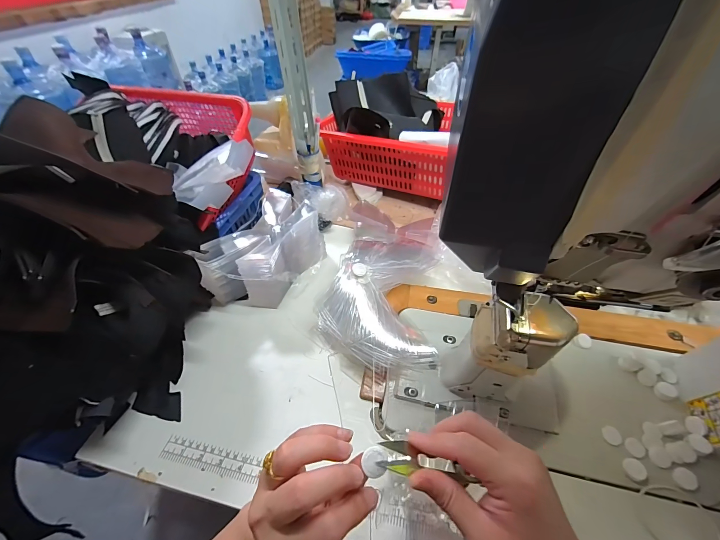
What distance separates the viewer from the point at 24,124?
38.1 centimetres

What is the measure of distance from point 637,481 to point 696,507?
57 mm

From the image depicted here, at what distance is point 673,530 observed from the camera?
319 mm

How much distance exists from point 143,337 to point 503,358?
1.342 ft

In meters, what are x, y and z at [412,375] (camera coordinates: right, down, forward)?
(0.070, 0.142, 0.419)

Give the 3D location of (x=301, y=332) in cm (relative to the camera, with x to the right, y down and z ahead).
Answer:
(-9.3, 9.9, 49.4)

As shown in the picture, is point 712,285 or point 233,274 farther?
point 233,274

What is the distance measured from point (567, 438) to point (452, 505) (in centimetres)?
25.3

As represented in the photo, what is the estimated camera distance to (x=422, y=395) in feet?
1.326

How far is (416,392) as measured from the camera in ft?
1.313

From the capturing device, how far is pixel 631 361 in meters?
0.408

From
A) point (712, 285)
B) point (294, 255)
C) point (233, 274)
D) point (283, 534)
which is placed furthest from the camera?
point (294, 255)

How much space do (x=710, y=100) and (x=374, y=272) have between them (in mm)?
389

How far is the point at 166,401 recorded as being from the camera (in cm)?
41.5

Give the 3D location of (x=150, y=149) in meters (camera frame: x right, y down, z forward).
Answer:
(-0.400, -0.230, 0.593)

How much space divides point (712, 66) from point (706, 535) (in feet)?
1.522

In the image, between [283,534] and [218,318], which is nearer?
[283,534]

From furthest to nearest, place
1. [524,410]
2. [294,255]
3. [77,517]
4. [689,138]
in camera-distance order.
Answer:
1. [77,517]
2. [294,255]
3. [524,410]
4. [689,138]

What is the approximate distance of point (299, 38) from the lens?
0.518 metres

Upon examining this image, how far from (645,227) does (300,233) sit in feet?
1.589

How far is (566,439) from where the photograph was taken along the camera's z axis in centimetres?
37.2

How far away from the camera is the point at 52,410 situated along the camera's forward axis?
14.35 inches

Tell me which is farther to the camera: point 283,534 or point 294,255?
point 294,255
